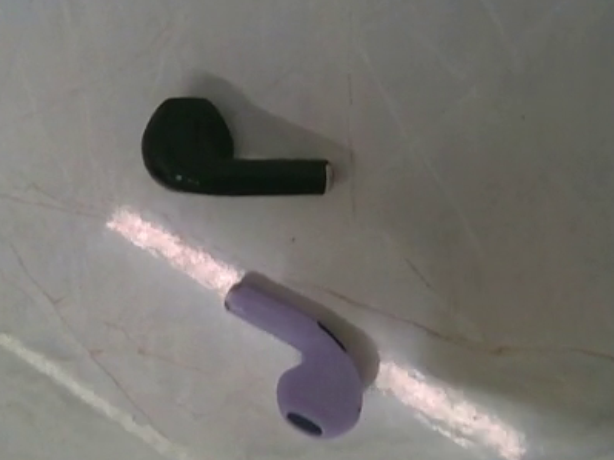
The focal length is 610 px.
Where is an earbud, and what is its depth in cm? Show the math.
Position in the image: (319, 393)
Opposite edges: (269, 295), (341, 432)
Apparent span = sqrt((341 - 269)**2 + (432 - 295)**2) = 155 px
Actual span ~ 2.8 cm
Depth = focal length * actual span / apparent span = 610 * 2.8 / 155 = 11.0 cm
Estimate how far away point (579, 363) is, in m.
0.10
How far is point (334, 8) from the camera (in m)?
0.09
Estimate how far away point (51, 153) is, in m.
0.12
